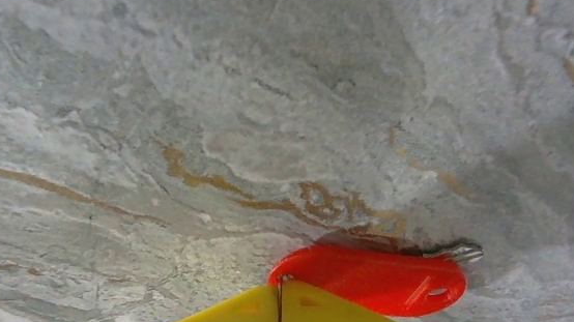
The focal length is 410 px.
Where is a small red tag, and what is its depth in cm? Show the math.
Pixel: (372, 277)
Edges: (267, 279), (466, 282)
Size in the image = sqrt((466 - 267)^2 + (282 - 279)^2) = 199 px
Real size: about 4.9 cm
Depth = focal length * real size / size in the image = 410 * 4.9 / 199 = 10.1 cm
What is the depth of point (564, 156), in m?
0.076
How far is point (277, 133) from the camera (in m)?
0.070
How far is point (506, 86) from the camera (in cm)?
6.5
